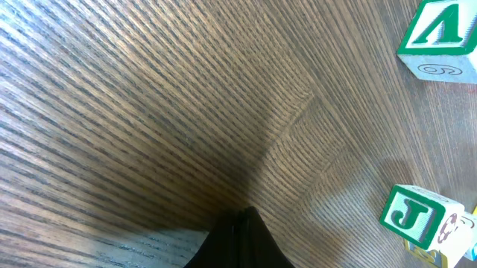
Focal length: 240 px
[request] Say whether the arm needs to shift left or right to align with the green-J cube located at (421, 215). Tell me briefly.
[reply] Right, no doubt.
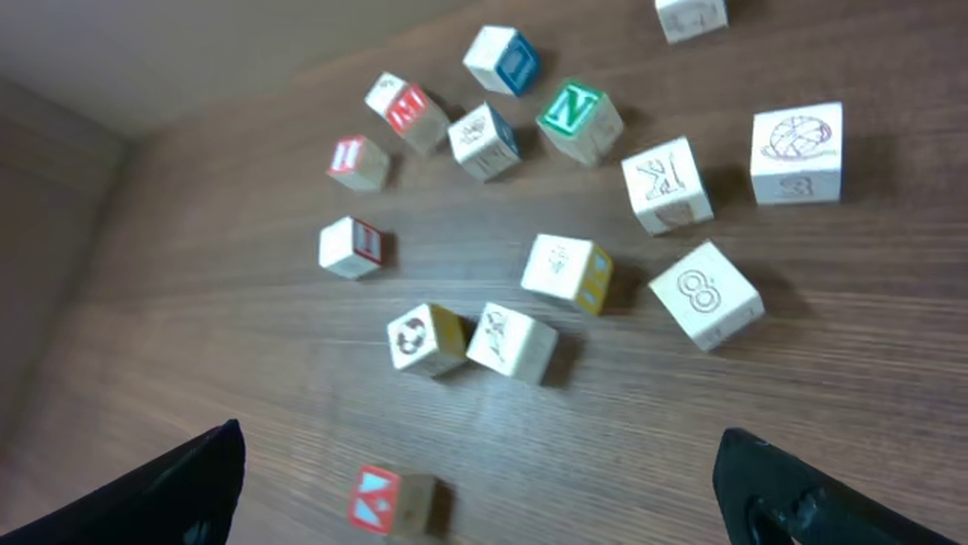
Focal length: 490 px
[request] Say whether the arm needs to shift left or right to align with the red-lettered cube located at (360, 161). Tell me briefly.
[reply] Left, no doubt.
